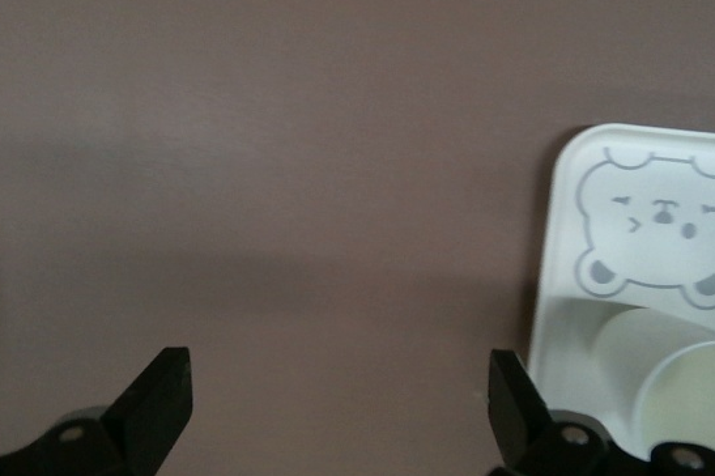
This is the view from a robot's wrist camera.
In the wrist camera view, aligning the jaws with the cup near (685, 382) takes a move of 0.200 m right and 0.069 m down.
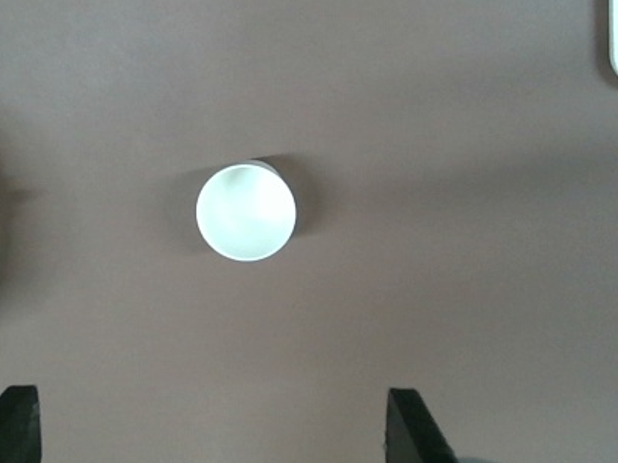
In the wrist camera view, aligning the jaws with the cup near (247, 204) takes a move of 0.008 m right and 0.027 m up.
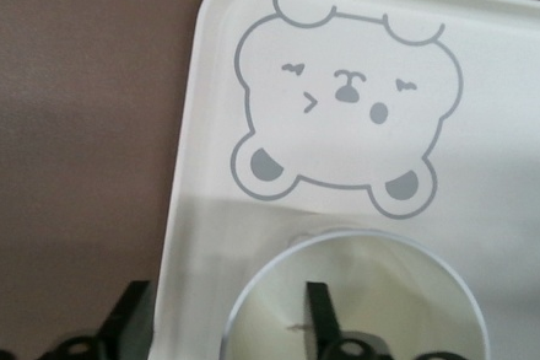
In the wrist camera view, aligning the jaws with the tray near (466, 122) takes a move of 0.106 m right and 0.067 m up.
